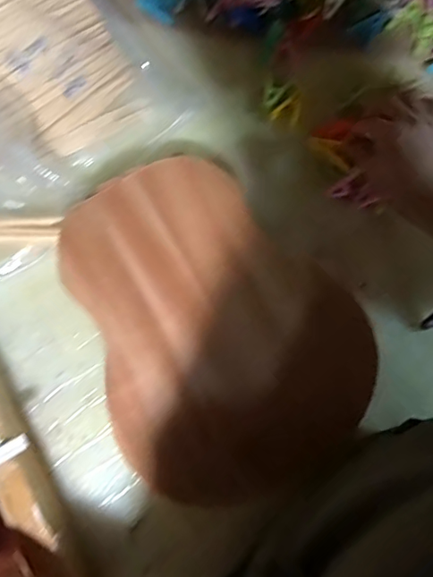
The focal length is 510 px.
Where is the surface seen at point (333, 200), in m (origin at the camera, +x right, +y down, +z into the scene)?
(0.132, -0.100, 0.577)

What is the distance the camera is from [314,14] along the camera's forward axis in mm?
629

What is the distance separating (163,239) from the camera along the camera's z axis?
1.656 feet

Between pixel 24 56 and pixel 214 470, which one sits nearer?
pixel 214 470

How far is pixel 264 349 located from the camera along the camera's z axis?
48.5 cm

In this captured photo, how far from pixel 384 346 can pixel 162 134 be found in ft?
1.13

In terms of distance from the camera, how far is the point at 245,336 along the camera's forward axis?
0.49 metres

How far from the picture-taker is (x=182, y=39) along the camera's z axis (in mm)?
631

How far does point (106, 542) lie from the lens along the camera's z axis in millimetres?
499

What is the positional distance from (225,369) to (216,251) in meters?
0.11

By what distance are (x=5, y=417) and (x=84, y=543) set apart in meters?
0.14

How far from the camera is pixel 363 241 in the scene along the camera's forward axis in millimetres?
567

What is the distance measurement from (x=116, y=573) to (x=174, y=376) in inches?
7.59

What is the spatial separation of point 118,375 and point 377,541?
27.2cm

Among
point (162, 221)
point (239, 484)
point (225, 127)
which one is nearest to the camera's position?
point (239, 484)

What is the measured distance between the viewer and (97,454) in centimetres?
51.7

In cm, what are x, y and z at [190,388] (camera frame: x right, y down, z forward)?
(-2.5, 9.1, 47.5)

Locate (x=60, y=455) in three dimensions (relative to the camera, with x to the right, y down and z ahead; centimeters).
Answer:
(-15.6, 16.6, 51.8)

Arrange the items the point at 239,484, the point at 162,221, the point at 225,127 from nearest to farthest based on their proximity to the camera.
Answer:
the point at 239,484 → the point at 162,221 → the point at 225,127

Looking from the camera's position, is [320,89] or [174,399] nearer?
[174,399]

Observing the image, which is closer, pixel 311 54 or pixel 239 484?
pixel 239 484

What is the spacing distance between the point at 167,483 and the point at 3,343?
23.2cm

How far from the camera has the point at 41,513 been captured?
17.81 inches
